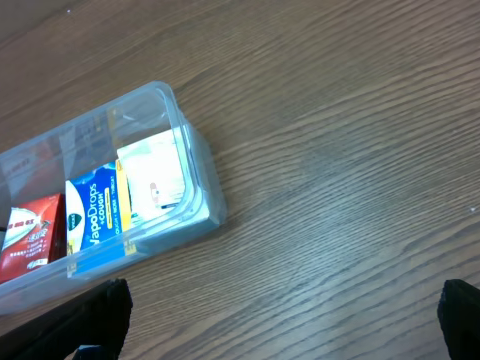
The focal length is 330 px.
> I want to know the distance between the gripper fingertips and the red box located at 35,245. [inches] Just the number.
14.3
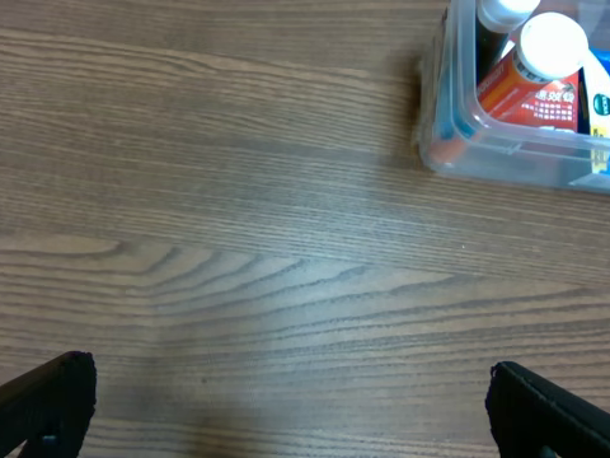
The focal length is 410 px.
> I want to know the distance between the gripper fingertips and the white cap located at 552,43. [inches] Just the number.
8.3
